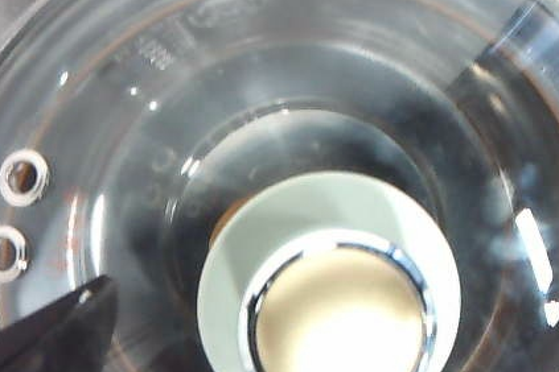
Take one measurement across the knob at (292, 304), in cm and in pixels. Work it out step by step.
True size: about 7.0 cm
Edge pixels: (197, 304), (459, 304)
Size in pixels = 459 - 197 = 262 px
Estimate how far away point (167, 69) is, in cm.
22.2
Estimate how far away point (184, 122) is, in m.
0.264
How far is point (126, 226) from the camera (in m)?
0.266
